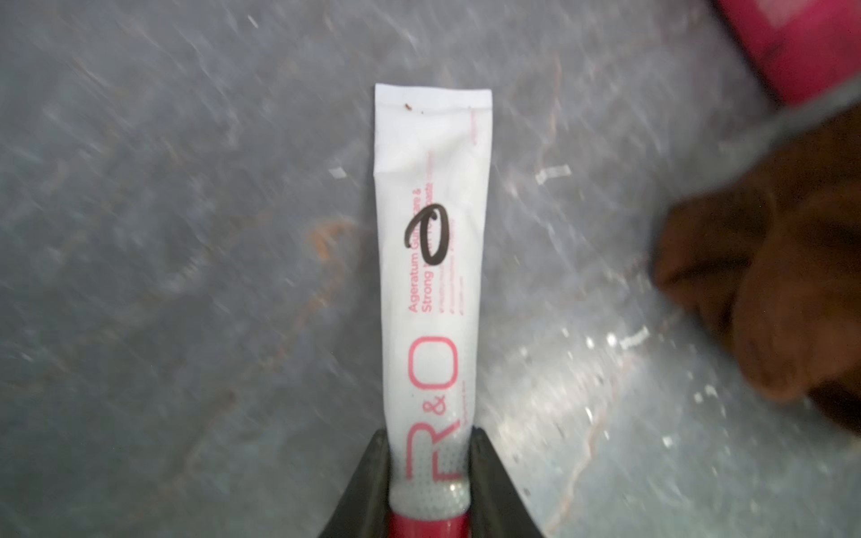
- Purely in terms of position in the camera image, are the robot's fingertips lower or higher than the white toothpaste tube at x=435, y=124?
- lower
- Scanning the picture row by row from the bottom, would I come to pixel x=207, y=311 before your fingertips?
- no
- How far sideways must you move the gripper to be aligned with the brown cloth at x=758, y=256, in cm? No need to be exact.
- 12 cm to the right
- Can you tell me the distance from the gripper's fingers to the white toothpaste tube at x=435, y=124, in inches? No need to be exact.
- 4 in
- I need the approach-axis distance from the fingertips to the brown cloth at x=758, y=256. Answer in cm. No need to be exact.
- 4 cm
